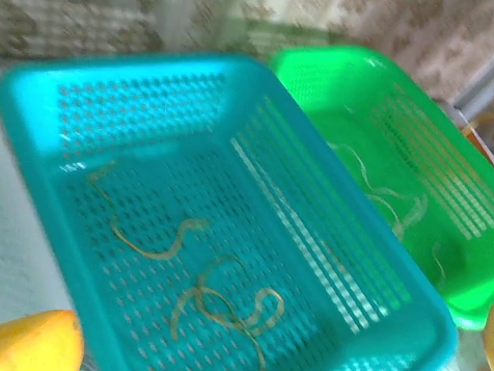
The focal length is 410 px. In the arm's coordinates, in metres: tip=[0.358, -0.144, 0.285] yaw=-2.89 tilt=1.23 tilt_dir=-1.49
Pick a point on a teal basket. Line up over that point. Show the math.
Teal basket: at (32, 96)
Going straight down, the gripper lands: below the picture
Gap right in the picture ≈ -0.134 m
Gap up in the picture ≈ 0.221 m
Picture right, in the arm's axes = (cos(yaw), sin(yaw)) = (cos(-2.89), sin(-2.89)) = (-0.969, -0.249)
Picture up, in the arm's axes = (-sin(yaw), cos(yaw)) = (0.249, -0.969)
Move = gap right × picture right + gap up × picture up = -0.134 × (-0.969, -0.249) + 0.221 × (0.249, -0.969) = (0.185, -0.181) m
New position = tip + move = (0.358, -0.144) + (0.185, -0.181) = (0.543, -0.325) m
Distance to move = √(0.185² + (-0.181)²) = 0.259 m
Already lined up (within 0.02 m)? 0.259 ≥ 0.02, so no
